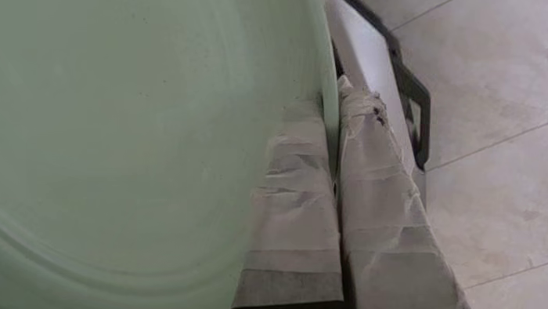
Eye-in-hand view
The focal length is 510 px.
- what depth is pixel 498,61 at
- 102.9cm.
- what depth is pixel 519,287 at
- 123.7cm.
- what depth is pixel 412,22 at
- 105.2cm.
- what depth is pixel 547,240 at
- 116.2cm.
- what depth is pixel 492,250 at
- 121.5cm.
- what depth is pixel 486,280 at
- 125.6cm.
